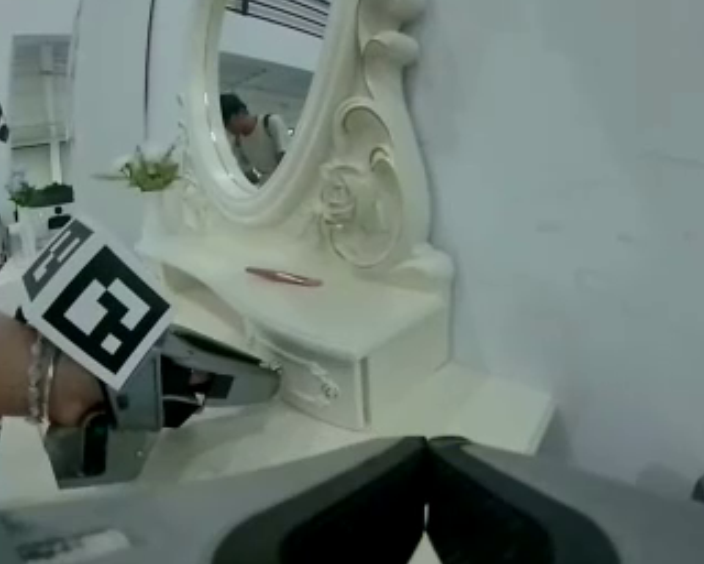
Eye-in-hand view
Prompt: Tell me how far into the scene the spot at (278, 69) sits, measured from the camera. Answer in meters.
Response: It's 0.518 m away.

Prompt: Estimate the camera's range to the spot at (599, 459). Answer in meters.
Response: Roughly 0.260 m.

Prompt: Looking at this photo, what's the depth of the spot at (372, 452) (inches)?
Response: About 3.8 in from the camera.

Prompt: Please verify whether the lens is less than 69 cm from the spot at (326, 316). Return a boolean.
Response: True

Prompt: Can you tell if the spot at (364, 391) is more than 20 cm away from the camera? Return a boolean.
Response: True

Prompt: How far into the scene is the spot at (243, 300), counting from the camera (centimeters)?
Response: It's roughly 34.9 cm from the lens.

